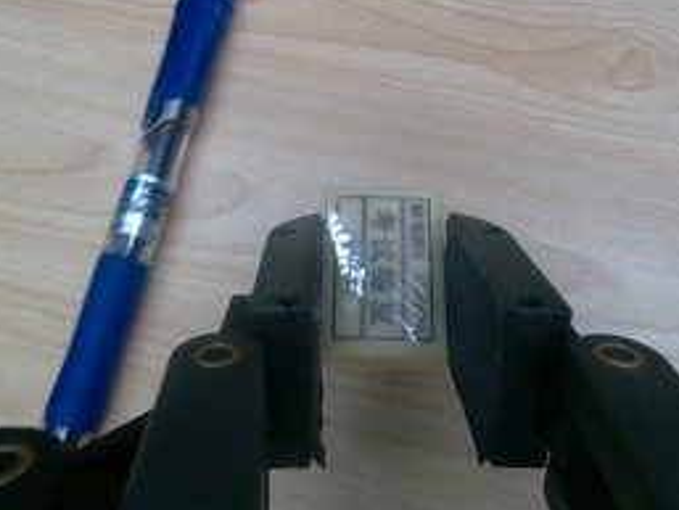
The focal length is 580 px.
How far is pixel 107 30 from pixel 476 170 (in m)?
0.115

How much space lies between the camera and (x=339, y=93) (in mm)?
153

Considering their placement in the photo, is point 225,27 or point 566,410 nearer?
point 566,410

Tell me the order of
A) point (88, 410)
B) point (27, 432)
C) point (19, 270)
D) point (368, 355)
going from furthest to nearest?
1. point (19, 270)
2. point (88, 410)
3. point (368, 355)
4. point (27, 432)

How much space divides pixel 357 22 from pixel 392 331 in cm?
10.2

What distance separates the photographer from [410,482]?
0.119 metres

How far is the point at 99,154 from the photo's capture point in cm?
15.1

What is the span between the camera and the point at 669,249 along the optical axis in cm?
13.4

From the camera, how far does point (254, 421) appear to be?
2.40 inches

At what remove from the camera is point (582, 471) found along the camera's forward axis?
2.73 inches

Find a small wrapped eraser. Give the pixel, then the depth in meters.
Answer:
(381,276), 0.104 meters

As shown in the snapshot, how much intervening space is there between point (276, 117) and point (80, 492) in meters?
0.110

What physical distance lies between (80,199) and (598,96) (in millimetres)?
137

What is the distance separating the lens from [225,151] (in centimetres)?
14.9

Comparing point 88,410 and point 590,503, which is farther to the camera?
point 88,410

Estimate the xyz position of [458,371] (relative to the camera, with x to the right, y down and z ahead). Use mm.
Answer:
(19, 19, 93)

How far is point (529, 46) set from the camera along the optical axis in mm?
155

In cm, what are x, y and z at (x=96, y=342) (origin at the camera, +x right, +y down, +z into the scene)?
(-5.3, 1.9, 12.4)

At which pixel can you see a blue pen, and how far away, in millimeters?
[151, 188], 136 millimeters
